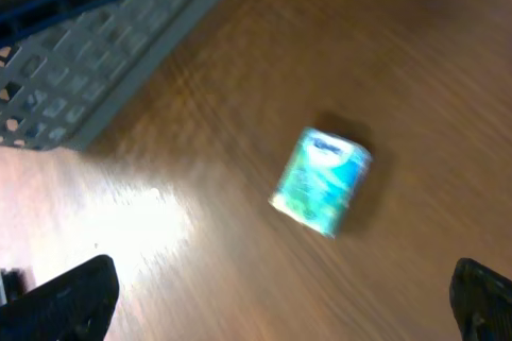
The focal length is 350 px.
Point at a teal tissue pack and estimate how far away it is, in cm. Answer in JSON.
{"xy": [329, 162], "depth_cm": 27.9}
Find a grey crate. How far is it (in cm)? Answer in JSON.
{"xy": [36, 97], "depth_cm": 35.2}
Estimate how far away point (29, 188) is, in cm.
48.7
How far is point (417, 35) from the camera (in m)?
0.31
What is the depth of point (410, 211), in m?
0.27
